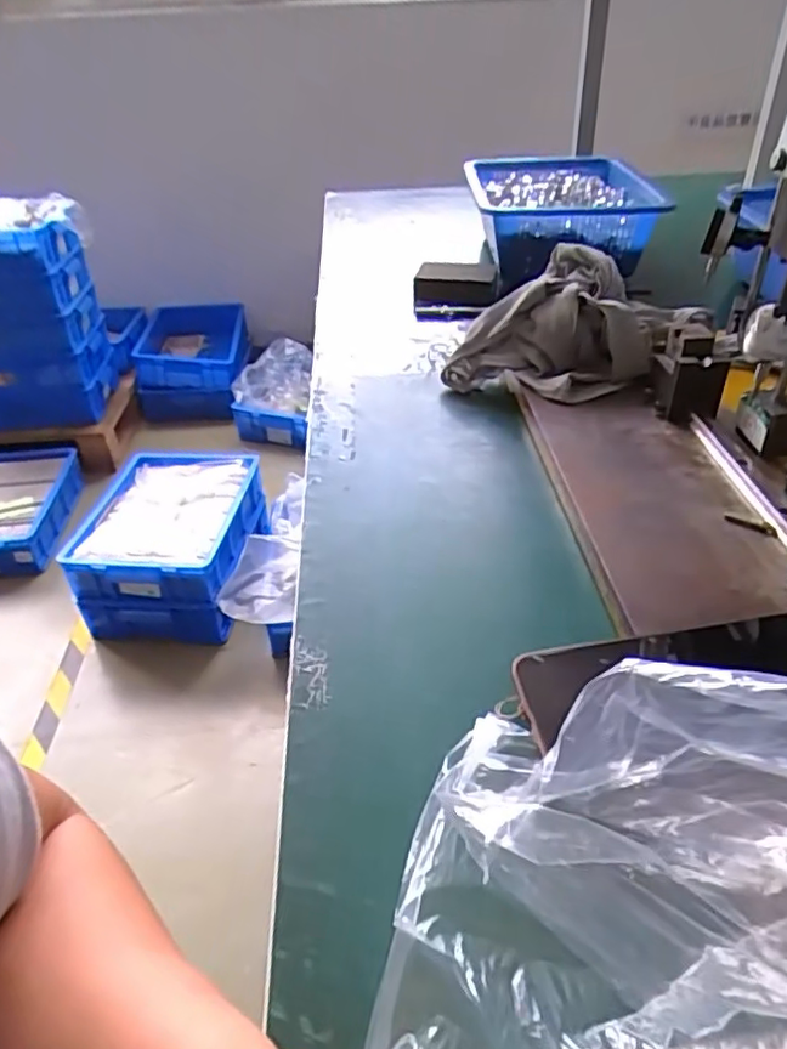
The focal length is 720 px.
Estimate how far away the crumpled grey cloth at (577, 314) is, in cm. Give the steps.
Edge pixels: (442, 380), (711, 319)
Real size: about 25.3 cm
Size in pixels = sqrt((711 - 442)^2 + (380 - 319)^2) = 276 px
Distance = focal length * real size / size in pixels = 720 * 25.3 / 276 = 66.0 cm
